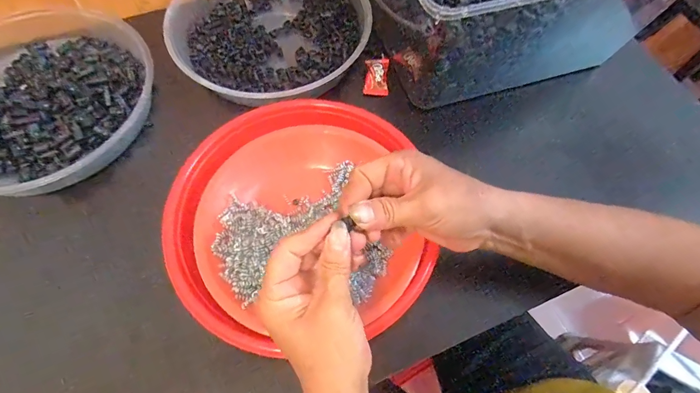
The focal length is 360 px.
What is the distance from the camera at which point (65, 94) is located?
1.232ft

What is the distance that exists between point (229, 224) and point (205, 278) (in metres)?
0.05

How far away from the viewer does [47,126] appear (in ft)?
1.21

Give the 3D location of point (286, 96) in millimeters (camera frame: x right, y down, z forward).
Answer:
(-69, -110, 395)

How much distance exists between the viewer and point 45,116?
370mm

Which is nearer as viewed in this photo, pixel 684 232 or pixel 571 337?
pixel 684 232

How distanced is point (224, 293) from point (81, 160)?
0.682 feet

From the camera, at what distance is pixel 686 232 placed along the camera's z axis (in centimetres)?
27.9

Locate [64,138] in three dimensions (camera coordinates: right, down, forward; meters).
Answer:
(-0.284, -0.058, 0.363)

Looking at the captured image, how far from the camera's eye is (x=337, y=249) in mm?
230

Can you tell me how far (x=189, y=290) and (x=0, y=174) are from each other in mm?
249

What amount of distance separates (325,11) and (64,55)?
314 mm

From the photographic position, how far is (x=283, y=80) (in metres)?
0.41

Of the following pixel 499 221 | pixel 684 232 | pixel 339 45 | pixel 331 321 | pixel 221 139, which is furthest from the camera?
pixel 339 45

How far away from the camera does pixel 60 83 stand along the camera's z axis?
0.38 meters

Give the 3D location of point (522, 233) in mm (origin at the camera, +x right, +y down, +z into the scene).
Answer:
(123, 27, 255)

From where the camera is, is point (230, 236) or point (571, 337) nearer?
point (230, 236)

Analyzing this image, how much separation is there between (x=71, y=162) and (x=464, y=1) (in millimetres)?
406

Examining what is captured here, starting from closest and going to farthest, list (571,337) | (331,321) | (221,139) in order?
1. (331,321)
2. (221,139)
3. (571,337)

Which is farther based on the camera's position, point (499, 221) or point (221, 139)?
point (221, 139)

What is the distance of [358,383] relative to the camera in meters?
0.22

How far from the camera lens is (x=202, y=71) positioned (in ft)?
1.35

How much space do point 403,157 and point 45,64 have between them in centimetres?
43.8
